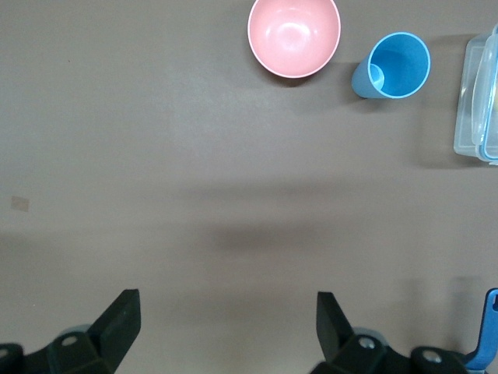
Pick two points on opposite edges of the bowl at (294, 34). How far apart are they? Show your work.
Physical size ~ 13.1 cm
Opposite edges: (249, 38), (338, 38)
Size in pixels = 338 - 249 = 89 px
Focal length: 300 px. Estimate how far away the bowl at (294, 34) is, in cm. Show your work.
Depth = focal length * physical size / size in pixels = 300 * 13.1 / 89 = 44.2 cm
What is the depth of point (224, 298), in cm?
55.7
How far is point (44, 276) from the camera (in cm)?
54.7
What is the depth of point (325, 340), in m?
0.129
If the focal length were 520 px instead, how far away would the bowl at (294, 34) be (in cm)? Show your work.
Depth = focal length * physical size / size in pixels = 520 * 13.1 / 89 = 76.5 cm
